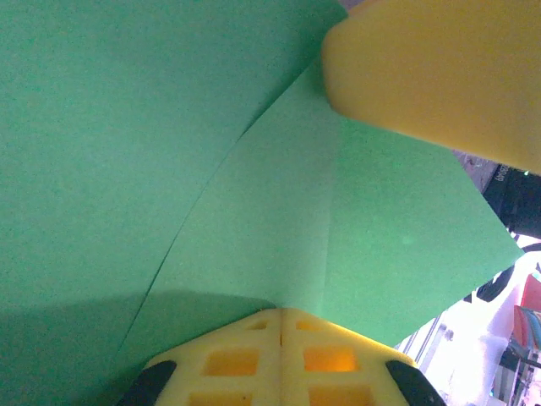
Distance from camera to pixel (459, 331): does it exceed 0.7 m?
No
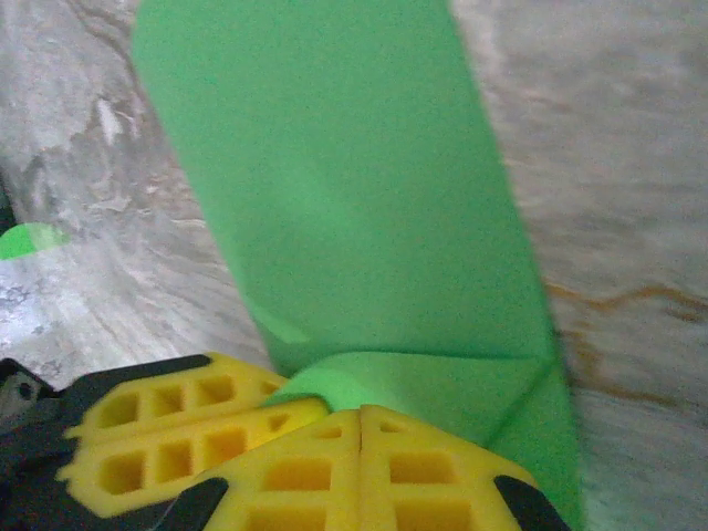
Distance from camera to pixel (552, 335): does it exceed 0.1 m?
No
